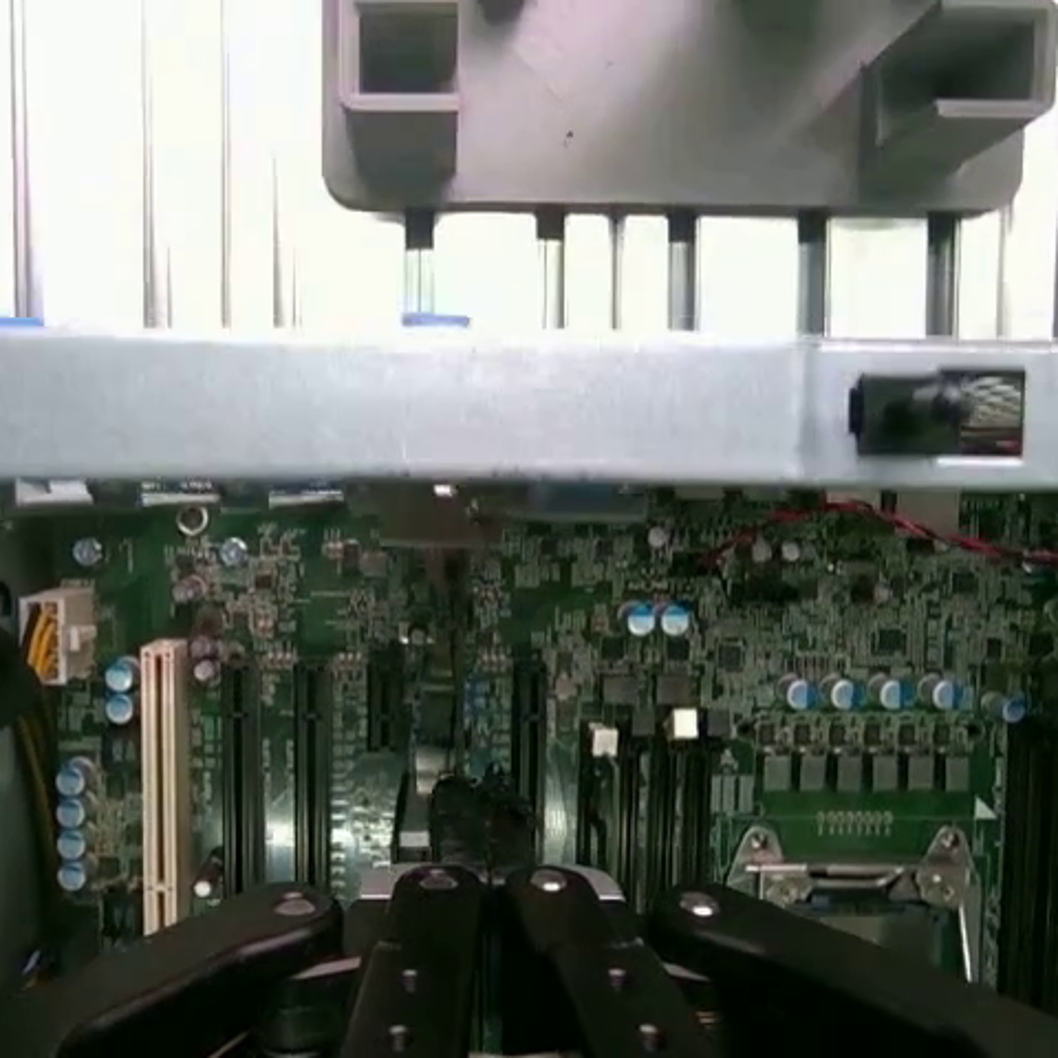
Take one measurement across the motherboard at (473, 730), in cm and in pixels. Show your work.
Physical size ≈ 27.5 cm
Opposite edges: (57, 723), (1009, 739)
Size in pixels = √((1009 - 57)² + (739 - 723)²) = 952 px
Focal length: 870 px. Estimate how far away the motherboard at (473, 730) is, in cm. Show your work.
Distance from the camera = focal length · physical size / size in pixels = 870 · 27.5 / 952 = 25.1 cm
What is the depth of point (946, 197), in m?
0.256
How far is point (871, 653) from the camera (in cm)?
24.7
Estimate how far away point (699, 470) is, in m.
0.095
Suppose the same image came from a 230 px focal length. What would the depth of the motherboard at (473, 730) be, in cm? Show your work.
Distance from the camera = focal length · physical size / size in pixels = 230 · 27.5 / 952 = 6.6 cm
